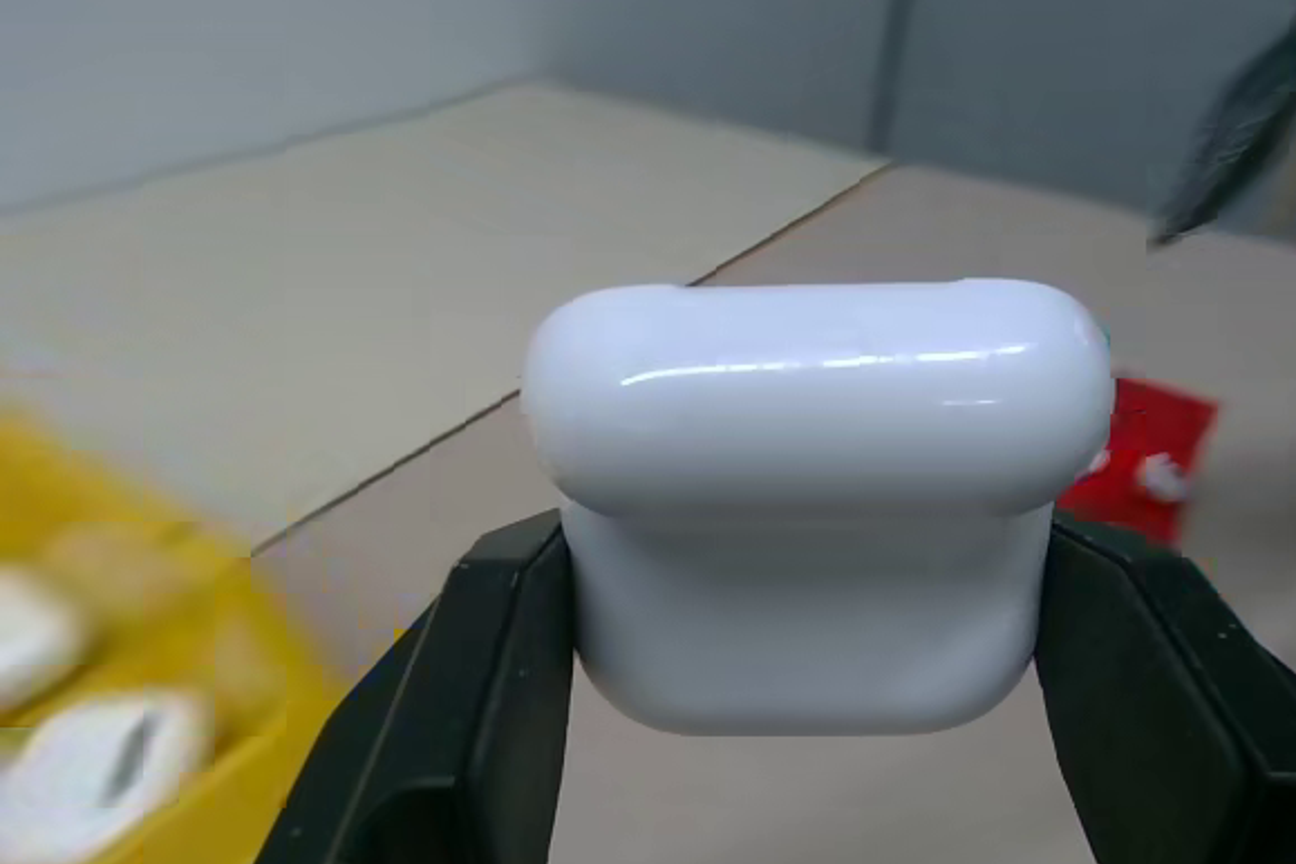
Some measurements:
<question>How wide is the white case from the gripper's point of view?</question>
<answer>4.6 cm.</answer>
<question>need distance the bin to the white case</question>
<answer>16.4 cm.</answer>
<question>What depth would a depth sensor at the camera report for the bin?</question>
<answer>16.3 cm.</answer>
